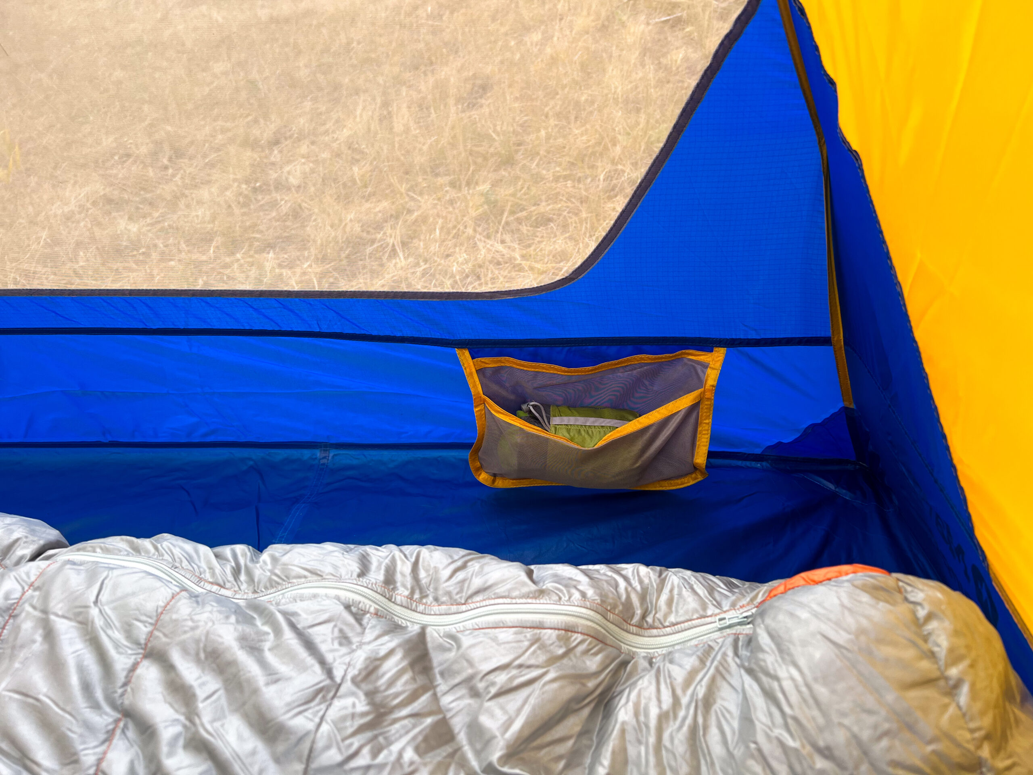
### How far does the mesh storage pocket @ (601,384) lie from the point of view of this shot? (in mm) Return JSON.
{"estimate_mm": 1055}

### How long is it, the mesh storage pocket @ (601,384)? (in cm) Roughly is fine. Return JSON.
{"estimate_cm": 27}

